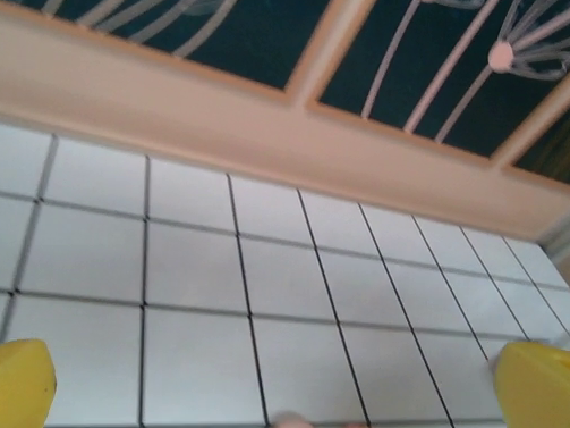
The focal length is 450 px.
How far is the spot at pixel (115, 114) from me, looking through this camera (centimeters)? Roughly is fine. Roughly 50 centimeters.
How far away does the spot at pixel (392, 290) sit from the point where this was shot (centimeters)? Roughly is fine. 55 centimeters from the camera.
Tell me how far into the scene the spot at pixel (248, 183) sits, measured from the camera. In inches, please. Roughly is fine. It's roughly 22 inches from the lens.
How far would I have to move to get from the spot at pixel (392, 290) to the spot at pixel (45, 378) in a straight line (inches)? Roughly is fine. Around 19 inches.
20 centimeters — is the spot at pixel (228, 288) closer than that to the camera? No.
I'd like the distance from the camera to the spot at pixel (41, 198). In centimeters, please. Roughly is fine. Its depth is about 41 centimeters.
